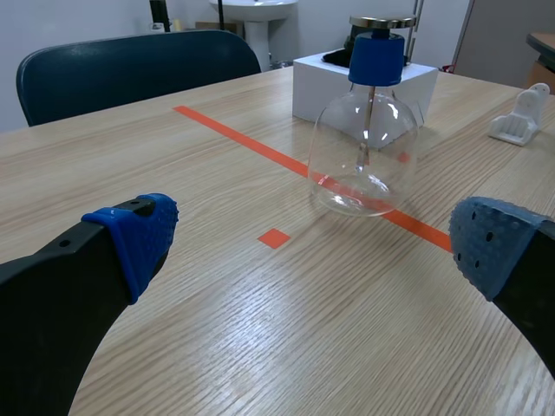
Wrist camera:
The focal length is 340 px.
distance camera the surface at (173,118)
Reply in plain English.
Its depth is about 48.2cm.

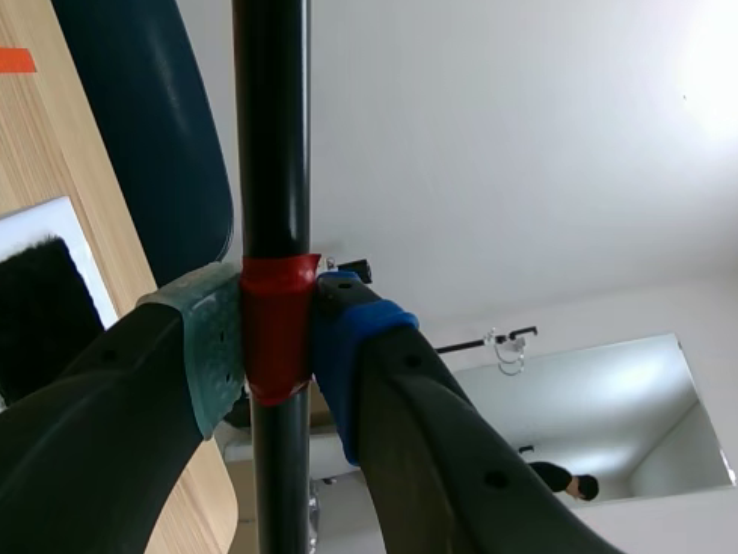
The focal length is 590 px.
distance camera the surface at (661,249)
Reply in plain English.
Its depth is about 211.9cm.

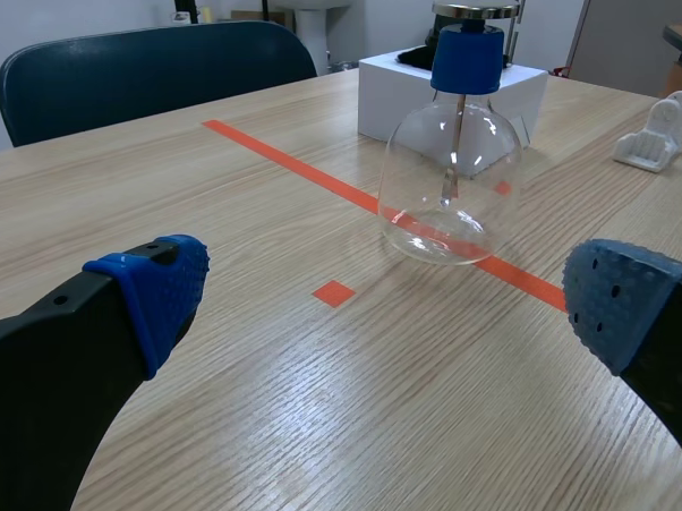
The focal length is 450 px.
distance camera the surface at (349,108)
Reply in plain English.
Its depth is about 57.4cm.

